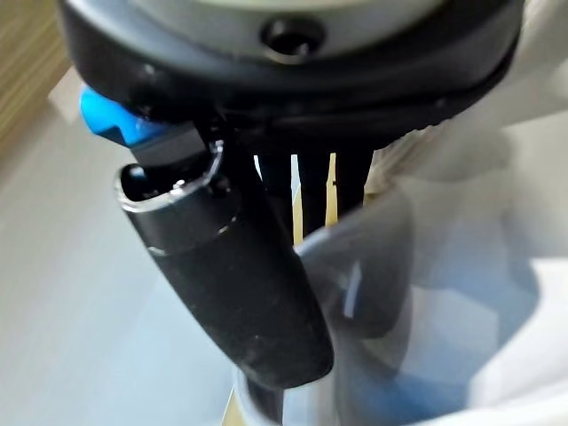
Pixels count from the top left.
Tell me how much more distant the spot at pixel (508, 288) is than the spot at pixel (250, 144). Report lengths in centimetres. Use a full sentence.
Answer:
The extra depth of the spot at pixel (508, 288) over the spot at pixel (250, 144) is 6.3 centimeters.
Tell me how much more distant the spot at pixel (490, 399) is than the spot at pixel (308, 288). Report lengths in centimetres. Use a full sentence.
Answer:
The extra depth of the spot at pixel (490, 399) over the spot at pixel (308, 288) is 4.7 centimeters.
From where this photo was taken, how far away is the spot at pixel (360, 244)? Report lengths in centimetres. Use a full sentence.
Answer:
Measured from the camera, the spot at pixel (360, 244) is 13.4 centimeters away.
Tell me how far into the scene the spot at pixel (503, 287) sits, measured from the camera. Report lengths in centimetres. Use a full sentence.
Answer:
The camera sees the spot at pixel (503, 287) at a depth of 12.9 centimeters.
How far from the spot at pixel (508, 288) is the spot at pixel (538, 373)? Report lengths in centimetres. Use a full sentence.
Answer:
A straight line from the spot at pixel (538, 373) to the spot at pixel (508, 288) would be 3.7 centimeters long.
